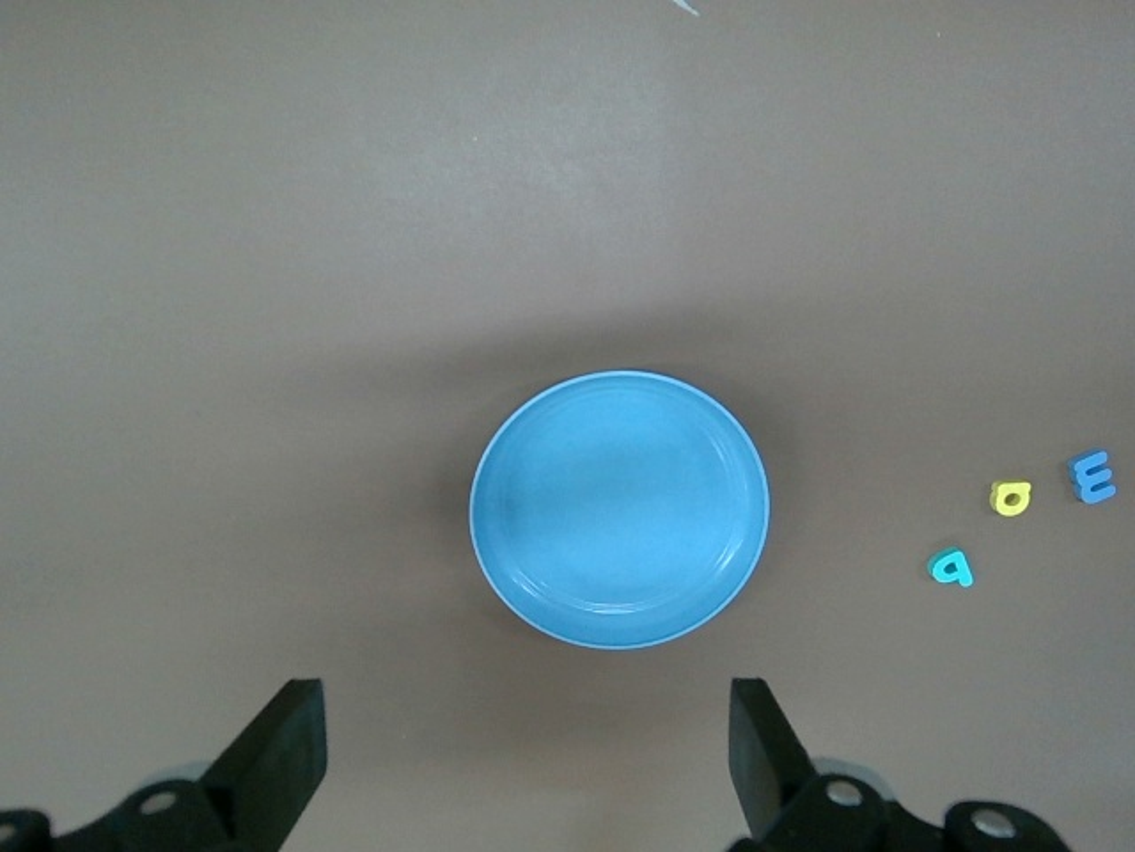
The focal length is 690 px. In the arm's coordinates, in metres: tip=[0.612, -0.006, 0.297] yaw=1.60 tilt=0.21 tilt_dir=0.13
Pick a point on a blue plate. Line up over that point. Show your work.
Blue plate: pixel (621, 497)
Going straight down, the gripper lands at: (546, 399)
Gap right in the picture ≈ 0.049 m
Gap up in the picture ≈ -0.073 m
Picture right, in the arm's axes = (cos(yaw), sin(yaw)) = (cos(1.60), sin(1.60)) = (-0.029, 1.000)
Picture up, in the arm's axes = (-sin(yaw), cos(yaw)) = (-1.000, -0.029)
Move = gap right × picture right + gap up × picture up = 0.049 × (-0.029, 1.000) + (-0.073) × (-1.000, -0.029) = (0.072, 0.051) m
Goal = tip + move = (0.612, -0.006) + (0.072, 0.051) = (0.684, 0.045) m
Distance to move = √(0.072² + 0.051²) = 0.088 m
Already lined up (within 0.02 m)? 0.088 ≥ 0.02, so no
